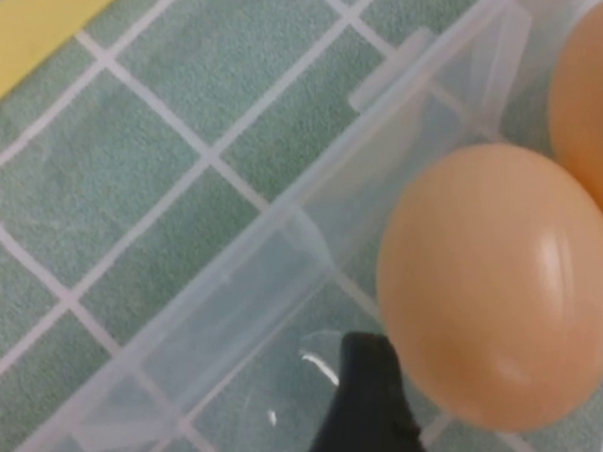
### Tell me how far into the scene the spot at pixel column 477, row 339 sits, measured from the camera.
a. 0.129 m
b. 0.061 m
a. 0.129 m

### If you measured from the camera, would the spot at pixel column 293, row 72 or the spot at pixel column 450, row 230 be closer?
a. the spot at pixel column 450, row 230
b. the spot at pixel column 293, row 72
a. the spot at pixel column 450, row 230

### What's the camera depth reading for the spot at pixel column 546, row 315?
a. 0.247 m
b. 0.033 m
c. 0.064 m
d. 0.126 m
d. 0.126 m

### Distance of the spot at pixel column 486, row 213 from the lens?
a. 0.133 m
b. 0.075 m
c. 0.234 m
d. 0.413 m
a. 0.133 m

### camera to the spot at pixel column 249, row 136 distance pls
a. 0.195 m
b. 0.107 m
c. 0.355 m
a. 0.195 m

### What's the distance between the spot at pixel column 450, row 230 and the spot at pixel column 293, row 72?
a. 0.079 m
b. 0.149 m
a. 0.079 m

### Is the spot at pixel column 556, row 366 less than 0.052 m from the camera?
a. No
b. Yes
a. No

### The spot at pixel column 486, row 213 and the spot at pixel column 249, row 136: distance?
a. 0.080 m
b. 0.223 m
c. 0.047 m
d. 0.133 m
a. 0.080 m

